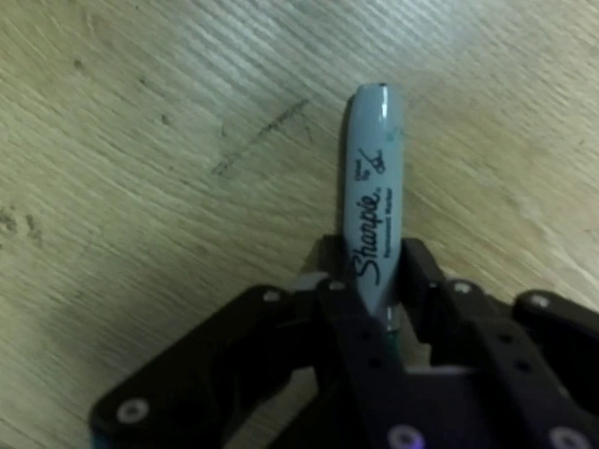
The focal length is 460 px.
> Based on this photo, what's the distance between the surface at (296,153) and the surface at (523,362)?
101 mm
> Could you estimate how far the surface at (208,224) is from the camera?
164 mm
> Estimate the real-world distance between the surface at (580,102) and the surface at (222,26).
133 mm
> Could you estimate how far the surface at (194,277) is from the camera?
165 mm
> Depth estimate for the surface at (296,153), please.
164 mm
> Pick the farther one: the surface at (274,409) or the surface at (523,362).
the surface at (274,409)
